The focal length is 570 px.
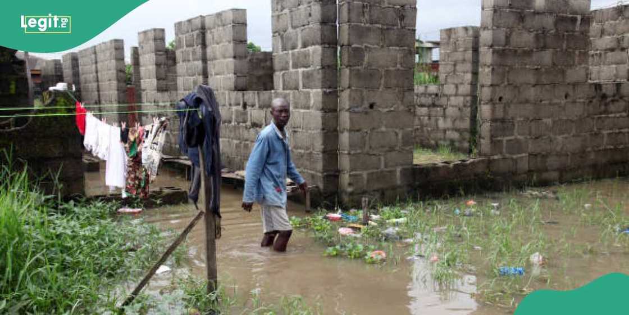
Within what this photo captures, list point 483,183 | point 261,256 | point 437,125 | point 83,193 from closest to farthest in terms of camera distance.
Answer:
point 261,256, point 83,193, point 483,183, point 437,125

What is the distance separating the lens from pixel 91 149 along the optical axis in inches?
331

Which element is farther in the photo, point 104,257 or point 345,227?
point 345,227

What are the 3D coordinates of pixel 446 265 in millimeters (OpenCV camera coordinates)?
(1190, 972, 5141)

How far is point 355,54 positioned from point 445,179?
243 centimetres

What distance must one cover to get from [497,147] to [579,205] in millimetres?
1520

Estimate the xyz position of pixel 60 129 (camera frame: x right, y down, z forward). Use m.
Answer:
(-3.08, -0.34, 6.90)

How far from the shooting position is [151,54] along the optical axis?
1212cm

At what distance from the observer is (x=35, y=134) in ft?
22.2

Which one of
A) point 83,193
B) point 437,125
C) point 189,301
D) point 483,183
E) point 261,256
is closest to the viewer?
point 189,301

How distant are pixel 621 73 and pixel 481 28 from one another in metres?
3.70

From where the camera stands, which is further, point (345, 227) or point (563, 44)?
point (563, 44)

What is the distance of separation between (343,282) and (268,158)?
1.46 m

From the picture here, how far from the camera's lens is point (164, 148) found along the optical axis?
12.4 meters

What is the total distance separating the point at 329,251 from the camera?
18.6 feet

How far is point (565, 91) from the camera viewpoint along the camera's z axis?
9.43m

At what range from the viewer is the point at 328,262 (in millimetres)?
5469

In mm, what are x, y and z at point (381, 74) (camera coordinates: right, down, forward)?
(889, -1106, 7594)

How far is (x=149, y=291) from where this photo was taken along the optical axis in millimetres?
4656

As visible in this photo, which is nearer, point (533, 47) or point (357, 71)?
point (357, 71)

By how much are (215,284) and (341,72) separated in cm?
392

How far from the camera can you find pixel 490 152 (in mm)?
8766

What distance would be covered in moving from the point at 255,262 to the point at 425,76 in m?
8.89
